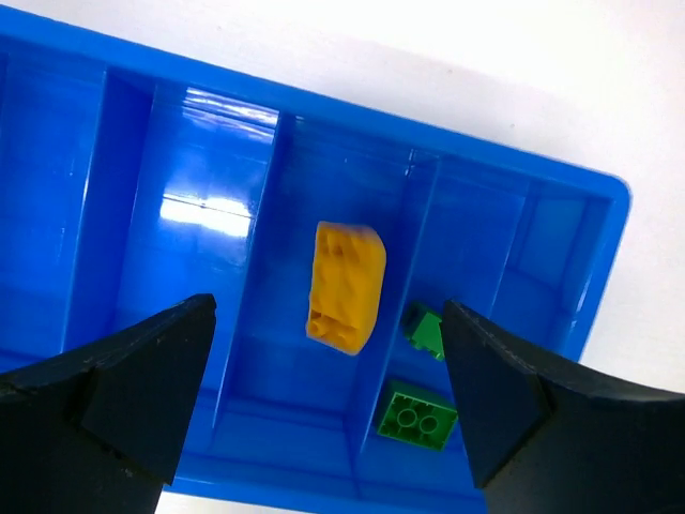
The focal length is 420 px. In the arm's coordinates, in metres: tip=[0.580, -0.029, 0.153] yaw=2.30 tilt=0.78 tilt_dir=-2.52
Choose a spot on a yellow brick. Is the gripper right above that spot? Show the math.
Yellow brick: pixel (348, 270)
Spot straight below the gripper: (315, 274)
Error right in the image ~ 0.017 m
Error up in the image ~ 0.004 m
Image right, in the arm's axes = (cos(yaw), sin(yaw)) = (cos(2.30), sin(2.30)) = (-0.666, 0.746)
Image up, in the arm's axes = (-sin(yaw), cos(yaw)) = (-0.746, -0.666)
Move = error right * image right + error up * image up = 0.017 * (-0.666, 0.746) + 0.004 * (-0.746, -0.666) = (-0.014, 0.010) m
Goal = tip + move = (0.580, -0.029) + (-0.014, 0.010) = (0.566, -0.019) m
Distance to move = sqrt((-0.014)**2 + 0.010**2) = 0.017 m
Lined up (within 0.02 m)? 0.017 < 0.02, so yes
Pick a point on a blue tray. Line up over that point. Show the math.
Blue tray: pixel (165, 177)
Spot straight below the gripper: (315, 274)
Error right in the image ~ -0.090 m
Error up in the image ~ 0.055 m
Image right, in the arm's axes = (cos(yaw), sin(yaw)) = (cos(2.30), sin(2.30)) = (-0.666, 0.746)
Image up, in the arm's axes = (-sin(yaw), cos(yaw)) = (-0.746, -0.666)
Move = error right * image right + error up * image up = -0.090 * (-0.666, 0.746) + 0.055 * (-0.746, -0.666) = (0.019, -0.104) m
Goal = tip + move = (0.580, -0.029) + (0.019, -0.104) = (0.599, -0.133) m
Distance to move = sqrt(0.019**2 + (-0.104)**2) = 0.106 m
Lined up to begin with (within 0.02 m)? 0.106 >= 0.02, so no
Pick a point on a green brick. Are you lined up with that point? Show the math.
Green brick: pixel (412, 414)
Spot straight below the gripper: (315, 274)
Error right in the image ~ 0.065 m
Error up in the image ~ -0.096 m
Image right, in the arm's axes = (cos(yaw), sin(yaw)) = (cos(2.30), sin(2.30)) = (-0.666, 0.746)
Image up, in the arm's axes = (-sin(yaw), cos(yaw)) = (-0.746, -0.666)
Move = error right * image right + error up * image up = 0.065 * (-0.666, 0.746) + (-0.096) * (-0.746, -0.666) = (0.028, 0.112) m
Goal = tip + move = (0.580, -0.029) + (0.028, 0.112) = (0.608, 0.083) m
Distance to move = sqrt(0.028**2 + 0.112**2) = 0.115 m
Lined up (within 0.02 m)? 0.115 >= 0.02, so no
